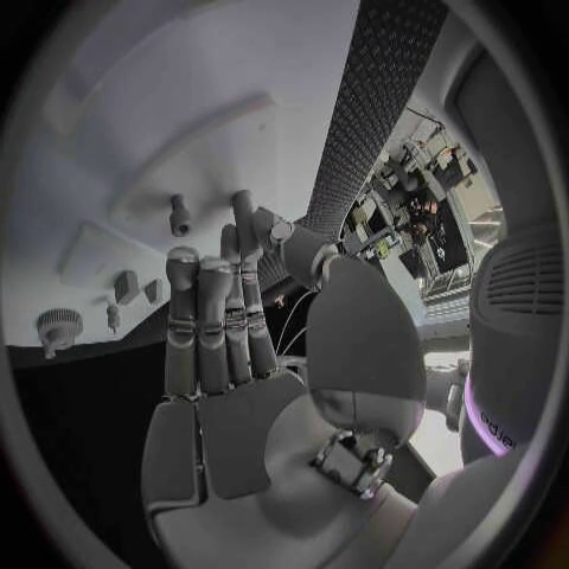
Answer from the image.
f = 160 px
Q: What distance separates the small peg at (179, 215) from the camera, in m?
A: The small peg at (179, 215) sits about 0.076 m away.
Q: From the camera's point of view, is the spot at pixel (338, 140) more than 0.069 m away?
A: Yes
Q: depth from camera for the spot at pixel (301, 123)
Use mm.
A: 89 mm, roughly.
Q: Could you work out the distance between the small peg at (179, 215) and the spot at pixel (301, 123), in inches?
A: Looks like 3.7 in.
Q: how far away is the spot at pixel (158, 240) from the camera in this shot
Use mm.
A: Its depth is about 103 mm.
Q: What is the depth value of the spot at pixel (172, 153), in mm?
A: 61 mm.
